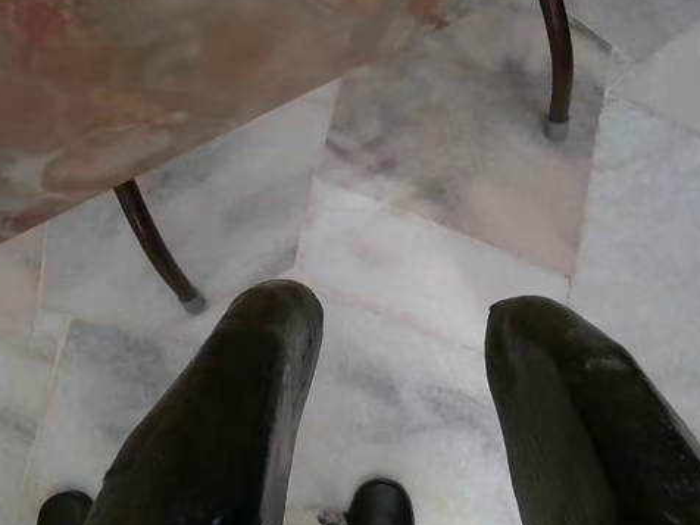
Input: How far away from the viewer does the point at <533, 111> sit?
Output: 71.6 centimeters.
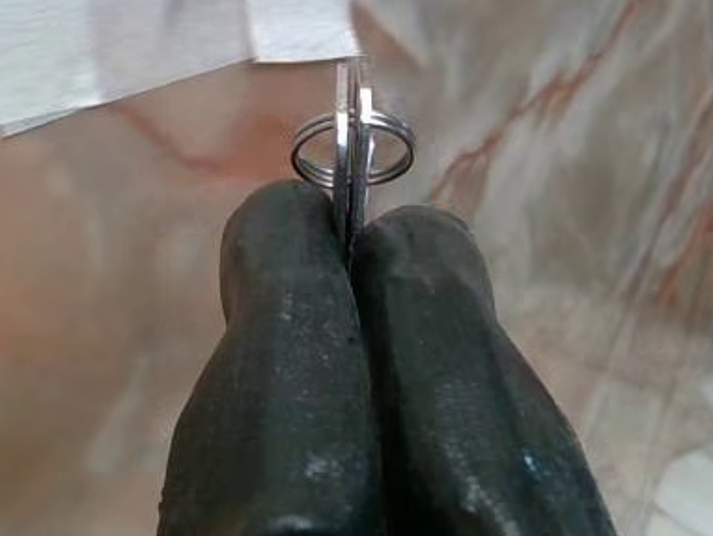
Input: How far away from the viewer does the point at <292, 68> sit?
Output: 17.2 centimeters.
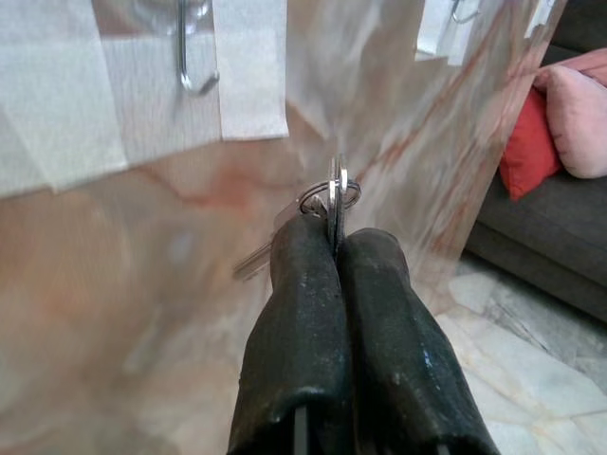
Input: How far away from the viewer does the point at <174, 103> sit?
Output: 11.7 centimeters.
